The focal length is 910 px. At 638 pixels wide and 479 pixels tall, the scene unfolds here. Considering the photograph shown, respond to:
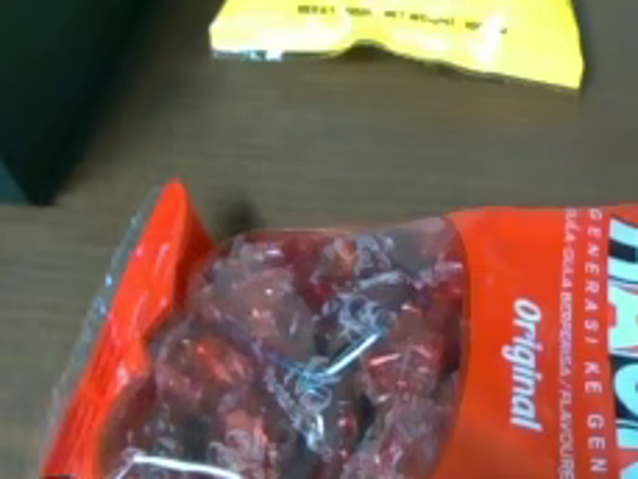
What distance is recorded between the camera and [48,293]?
0.25 m

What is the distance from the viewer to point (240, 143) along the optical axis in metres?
0.27

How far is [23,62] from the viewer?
0.832 feet

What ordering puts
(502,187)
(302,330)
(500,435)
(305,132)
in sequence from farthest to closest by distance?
(305,132) > (502,187) > (302,330) > (500,435)

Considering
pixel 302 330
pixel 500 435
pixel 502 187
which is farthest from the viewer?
pixel 502 187

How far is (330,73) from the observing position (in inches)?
11.12

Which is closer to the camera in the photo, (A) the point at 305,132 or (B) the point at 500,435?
(B) the point at 500,435

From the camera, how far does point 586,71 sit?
0.880ft

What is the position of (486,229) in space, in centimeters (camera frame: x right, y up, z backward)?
(3.8, 0.2, -20.5)

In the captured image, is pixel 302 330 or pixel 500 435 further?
pixel 302 330

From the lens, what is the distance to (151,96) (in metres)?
0.29

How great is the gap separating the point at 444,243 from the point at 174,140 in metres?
0.10

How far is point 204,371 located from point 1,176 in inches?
3.75

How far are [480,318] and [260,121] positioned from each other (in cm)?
11.1

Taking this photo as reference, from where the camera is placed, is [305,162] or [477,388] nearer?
[477,388]

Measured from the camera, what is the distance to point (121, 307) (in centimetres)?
21.3

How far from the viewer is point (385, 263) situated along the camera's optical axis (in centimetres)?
20.3

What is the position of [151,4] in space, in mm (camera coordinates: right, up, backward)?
(-52, 77, -310)

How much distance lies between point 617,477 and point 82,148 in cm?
17.9

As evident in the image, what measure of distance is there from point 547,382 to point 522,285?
0.078 ft

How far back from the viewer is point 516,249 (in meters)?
0.20

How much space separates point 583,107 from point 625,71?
0.02 m

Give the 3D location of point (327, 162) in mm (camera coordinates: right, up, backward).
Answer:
(3, 22, -263)
